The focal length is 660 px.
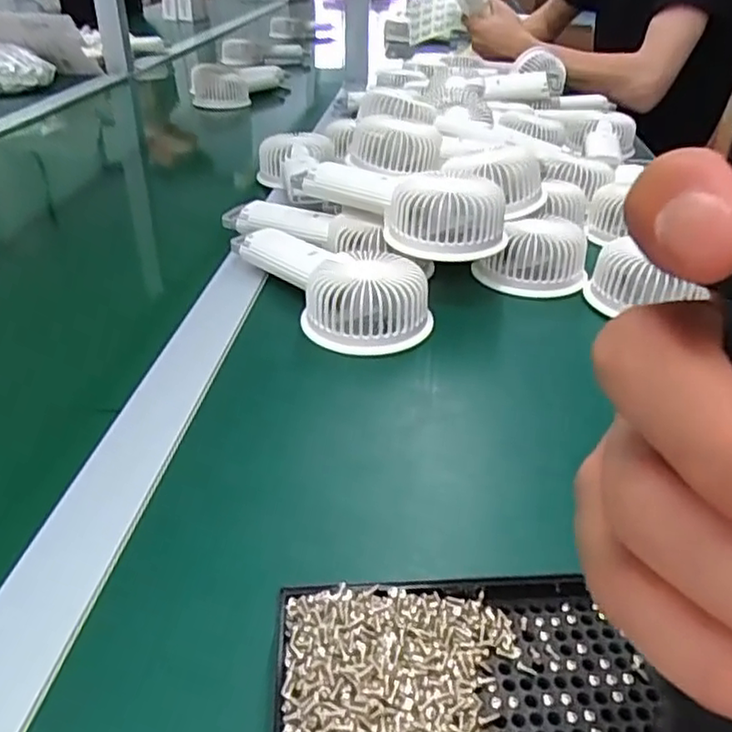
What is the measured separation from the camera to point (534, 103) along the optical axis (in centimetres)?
87.7

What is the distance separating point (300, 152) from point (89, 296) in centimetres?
77.2

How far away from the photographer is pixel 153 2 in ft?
6.549

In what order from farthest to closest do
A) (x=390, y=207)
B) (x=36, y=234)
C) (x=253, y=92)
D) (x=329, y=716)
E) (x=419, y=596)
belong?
(x=36, y=234) > (x=253, y=92) > (x=390, y=207) > (x=419, y=596) > (x=329, y=716)

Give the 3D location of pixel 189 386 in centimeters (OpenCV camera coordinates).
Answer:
(-14.7, 1.7, 55.1)

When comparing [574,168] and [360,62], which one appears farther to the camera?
[360,62]

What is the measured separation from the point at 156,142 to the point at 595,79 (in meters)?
1.439

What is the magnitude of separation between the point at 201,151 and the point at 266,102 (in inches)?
42.67

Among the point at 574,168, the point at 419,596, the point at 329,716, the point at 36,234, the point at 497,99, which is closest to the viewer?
the point at 329,716

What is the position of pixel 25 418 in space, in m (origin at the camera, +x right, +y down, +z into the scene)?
(-0.654, 0.101, 1.267)

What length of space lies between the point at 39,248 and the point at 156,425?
0.803m

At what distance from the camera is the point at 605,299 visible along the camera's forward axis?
47.8 cm

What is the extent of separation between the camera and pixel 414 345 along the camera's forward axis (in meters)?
0.436

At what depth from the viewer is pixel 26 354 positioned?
1.247 metres

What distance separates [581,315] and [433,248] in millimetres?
123

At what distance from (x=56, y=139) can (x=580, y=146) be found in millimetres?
831

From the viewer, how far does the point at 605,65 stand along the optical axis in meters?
1.028

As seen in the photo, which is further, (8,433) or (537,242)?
(8,433)

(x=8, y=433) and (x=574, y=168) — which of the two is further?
(x=8, y=433)

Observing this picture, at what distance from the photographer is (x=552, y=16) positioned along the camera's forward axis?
1347 mm

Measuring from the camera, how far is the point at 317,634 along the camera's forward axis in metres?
0.232

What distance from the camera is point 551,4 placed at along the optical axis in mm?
1324

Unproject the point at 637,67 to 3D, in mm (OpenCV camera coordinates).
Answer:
(416, -457, 1013)
